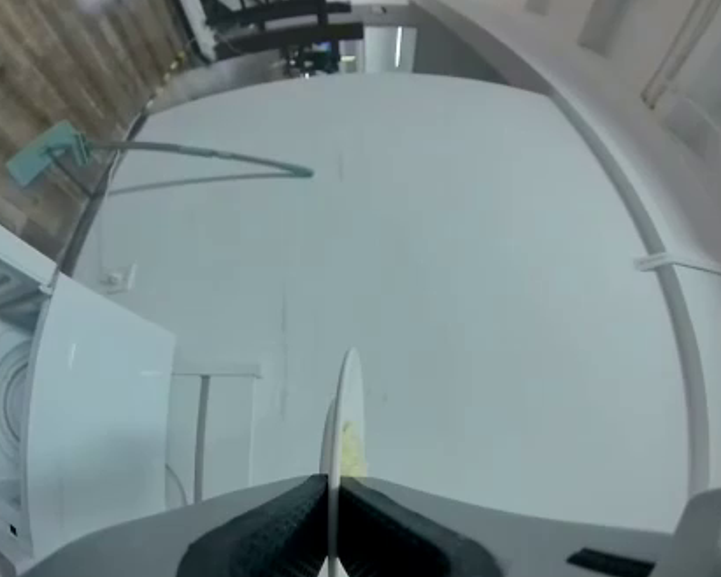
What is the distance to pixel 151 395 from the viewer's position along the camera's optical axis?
34.7cm

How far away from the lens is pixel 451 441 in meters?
0.458

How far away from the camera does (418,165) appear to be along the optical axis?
805mm

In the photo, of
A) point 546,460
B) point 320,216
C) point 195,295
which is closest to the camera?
point 546,460

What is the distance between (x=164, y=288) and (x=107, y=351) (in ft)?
1.223

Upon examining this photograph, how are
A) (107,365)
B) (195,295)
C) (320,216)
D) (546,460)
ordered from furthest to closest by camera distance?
(320,216), (195,295), (546,460), (107,365)

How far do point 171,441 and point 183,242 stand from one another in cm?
53.6

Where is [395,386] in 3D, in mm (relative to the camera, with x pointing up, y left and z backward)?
(-194, -74, -506)

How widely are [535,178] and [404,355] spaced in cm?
77.0

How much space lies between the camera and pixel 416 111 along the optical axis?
96.3 centimetres

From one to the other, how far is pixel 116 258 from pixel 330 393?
79.6 centimetres

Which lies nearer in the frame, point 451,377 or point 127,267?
point 451,377

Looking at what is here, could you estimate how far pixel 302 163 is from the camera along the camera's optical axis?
80.4 cm

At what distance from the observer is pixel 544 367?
0.534m

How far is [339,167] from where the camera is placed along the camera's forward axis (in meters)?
0.795

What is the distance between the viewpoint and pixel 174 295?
0.591m

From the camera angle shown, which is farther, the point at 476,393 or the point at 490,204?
the point at 490,204

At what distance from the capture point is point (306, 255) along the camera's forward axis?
0.646 metres

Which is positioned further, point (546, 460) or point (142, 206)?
point (142, 206)

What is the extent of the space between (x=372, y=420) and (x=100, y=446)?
46.5 cm

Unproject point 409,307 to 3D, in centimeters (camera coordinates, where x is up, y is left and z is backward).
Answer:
(-4.1, -10.9, -58.7)

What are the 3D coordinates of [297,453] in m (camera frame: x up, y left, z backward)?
(-0.317, 0.119, -0.434)

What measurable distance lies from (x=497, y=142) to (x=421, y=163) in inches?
13.61
